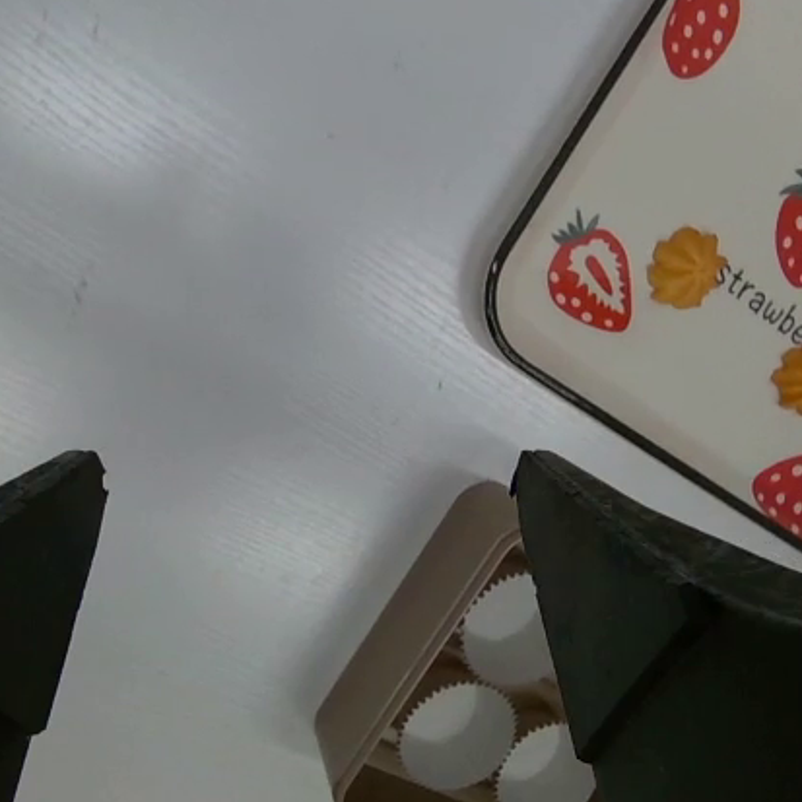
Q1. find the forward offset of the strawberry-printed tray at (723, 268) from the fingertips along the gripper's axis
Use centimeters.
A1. 22

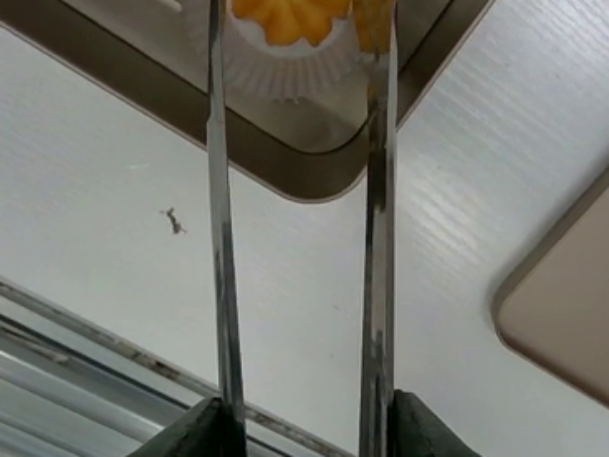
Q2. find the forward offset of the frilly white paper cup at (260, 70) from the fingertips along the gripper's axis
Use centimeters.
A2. 15

